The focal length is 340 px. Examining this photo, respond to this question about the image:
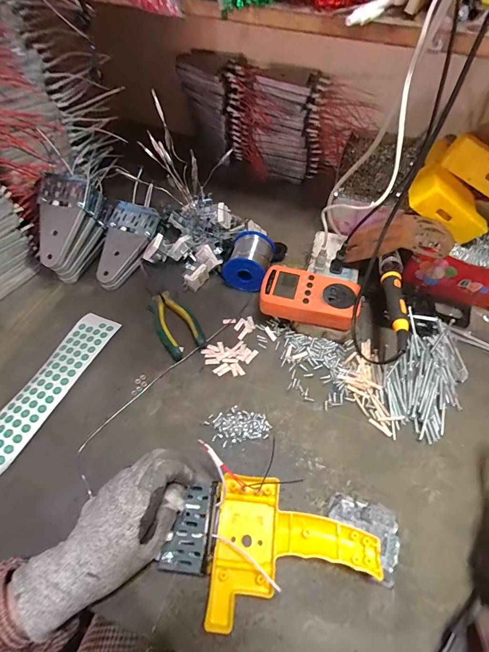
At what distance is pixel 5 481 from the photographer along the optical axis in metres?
0.377

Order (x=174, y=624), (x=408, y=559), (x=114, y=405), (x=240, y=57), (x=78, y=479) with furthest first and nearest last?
(x=240, y=57) → (x=114, y=405) → (x=78, y=479) → (x=408, y=559) → (x=174, y=624)

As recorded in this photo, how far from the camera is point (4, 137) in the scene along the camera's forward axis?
455mm

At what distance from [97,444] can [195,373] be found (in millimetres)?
142

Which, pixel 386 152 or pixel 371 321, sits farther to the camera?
pixel 386 152

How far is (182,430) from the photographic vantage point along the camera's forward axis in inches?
16.27

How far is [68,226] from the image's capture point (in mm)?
509

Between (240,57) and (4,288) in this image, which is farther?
(240,57)

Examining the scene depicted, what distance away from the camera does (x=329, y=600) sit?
32.4 cm

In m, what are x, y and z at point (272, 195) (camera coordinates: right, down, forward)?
(0.060, -0.276, 0.724)

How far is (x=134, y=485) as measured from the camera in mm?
310

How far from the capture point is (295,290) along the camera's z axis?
446 millimetres

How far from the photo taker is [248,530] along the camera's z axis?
1.157 ft

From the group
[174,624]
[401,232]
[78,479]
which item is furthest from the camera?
[401,232]

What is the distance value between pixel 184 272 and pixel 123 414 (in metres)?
0.220

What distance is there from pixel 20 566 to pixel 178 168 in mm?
481

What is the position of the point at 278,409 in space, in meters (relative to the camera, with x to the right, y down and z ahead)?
(0.042, 0.105, 0.427)

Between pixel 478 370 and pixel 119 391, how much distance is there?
472 millimetres

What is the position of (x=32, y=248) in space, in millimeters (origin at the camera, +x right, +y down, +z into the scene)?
(-331, -121, 532)

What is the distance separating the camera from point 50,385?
16.93 inches

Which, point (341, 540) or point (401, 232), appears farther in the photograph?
point (401, 232)

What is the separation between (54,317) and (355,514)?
1.547 feet

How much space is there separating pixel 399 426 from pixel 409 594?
0.164m
